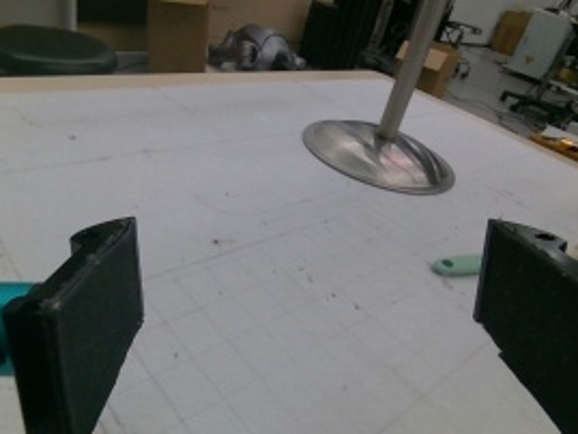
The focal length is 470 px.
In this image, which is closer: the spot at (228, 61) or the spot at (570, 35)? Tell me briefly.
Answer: The nearer one is the spot at (228, 61).
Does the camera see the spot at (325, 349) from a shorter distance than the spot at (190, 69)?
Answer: Yes
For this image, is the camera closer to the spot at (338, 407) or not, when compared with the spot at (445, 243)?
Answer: Yes
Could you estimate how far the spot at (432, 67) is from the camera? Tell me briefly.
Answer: It's roughly 269 centimeters from the lens.
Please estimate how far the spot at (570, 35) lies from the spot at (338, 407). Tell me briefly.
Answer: About 385 centimeters.
